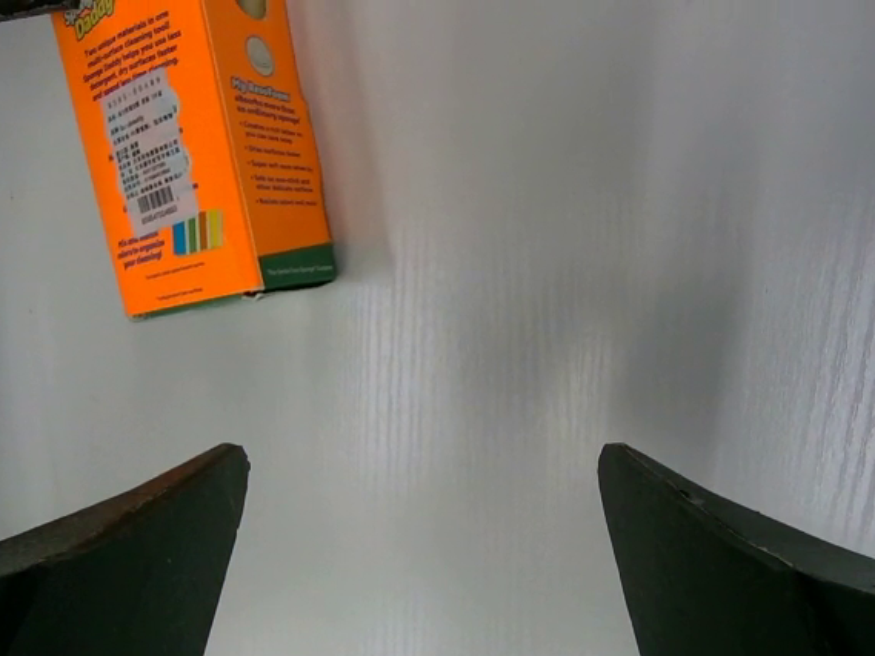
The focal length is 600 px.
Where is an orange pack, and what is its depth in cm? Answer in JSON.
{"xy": [183, 88], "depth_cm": 19.7}
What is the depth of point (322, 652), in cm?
28.6
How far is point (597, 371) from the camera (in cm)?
20.4
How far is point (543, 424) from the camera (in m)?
0.216
